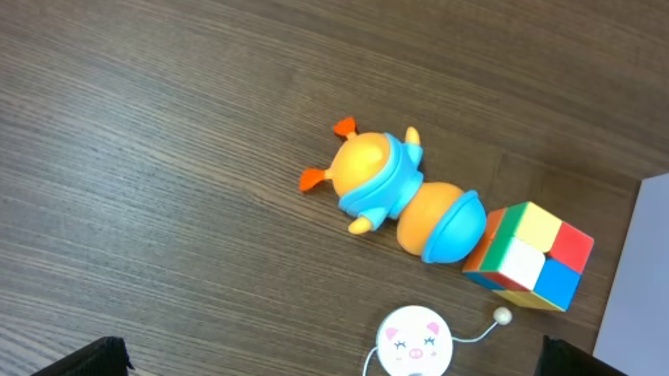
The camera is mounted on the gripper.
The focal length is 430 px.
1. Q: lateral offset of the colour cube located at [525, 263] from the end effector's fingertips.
right 11.3 cm
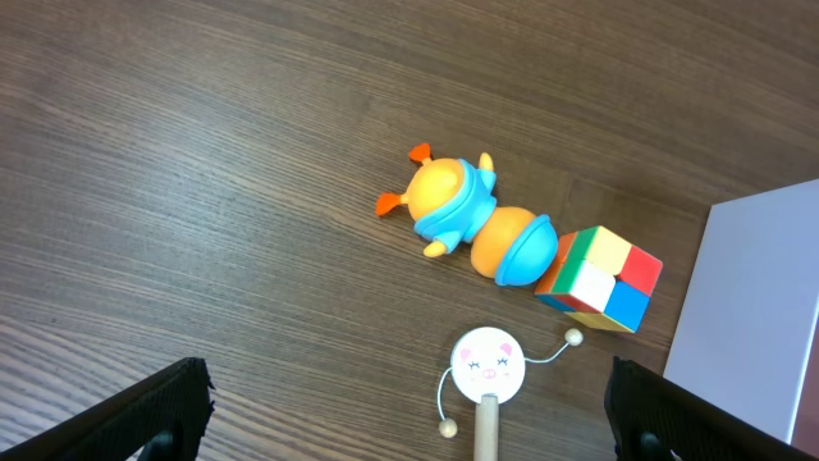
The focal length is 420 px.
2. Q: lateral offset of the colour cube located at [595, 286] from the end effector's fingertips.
right 11.3 cm
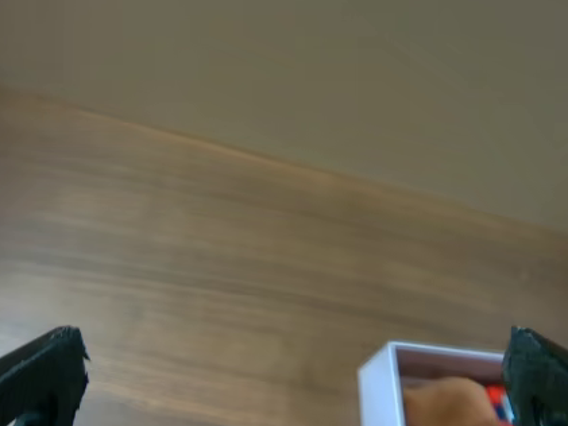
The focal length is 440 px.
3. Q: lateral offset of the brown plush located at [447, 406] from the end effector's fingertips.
right 14.6 cm
